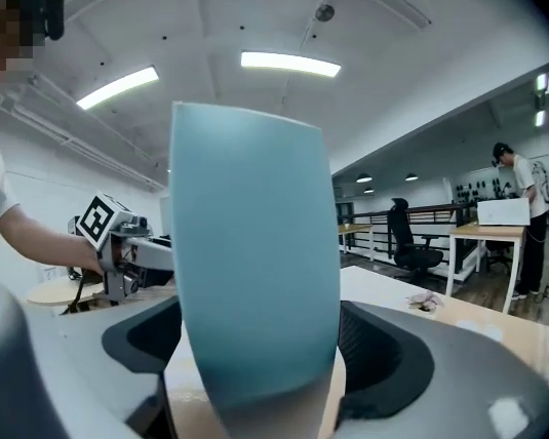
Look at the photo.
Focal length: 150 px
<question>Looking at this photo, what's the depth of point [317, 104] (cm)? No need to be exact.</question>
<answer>311</answer>
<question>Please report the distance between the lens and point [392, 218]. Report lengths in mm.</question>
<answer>1705</answer>
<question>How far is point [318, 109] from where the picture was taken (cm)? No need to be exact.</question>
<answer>331</answer>
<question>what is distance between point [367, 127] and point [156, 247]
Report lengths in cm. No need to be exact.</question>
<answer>353</answer>
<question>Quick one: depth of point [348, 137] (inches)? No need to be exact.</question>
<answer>122</answer>
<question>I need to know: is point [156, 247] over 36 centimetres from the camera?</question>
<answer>no</answer>
